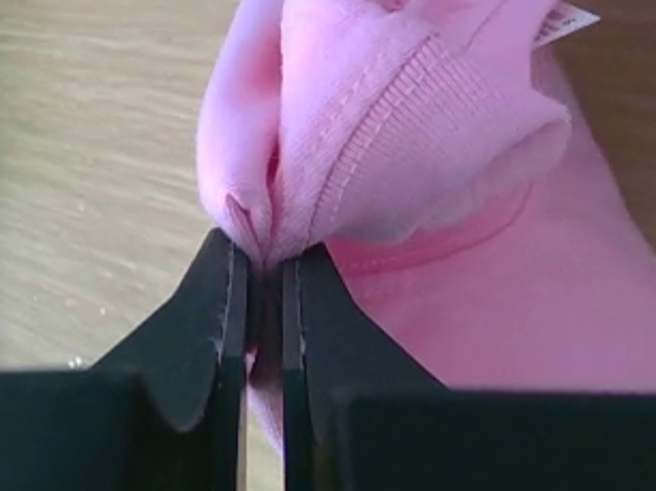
The spot at (131, 99) sits 20.4 in from the camera.
The scene depth at the spot at (71, 318) is 23.4 in.
Between the spot at (69, 196) and the spot at (507, 103), the one closer to the camera is the spot at (507, 103).
The camera is separated from the spot at (256, 457) by 3.6 in.
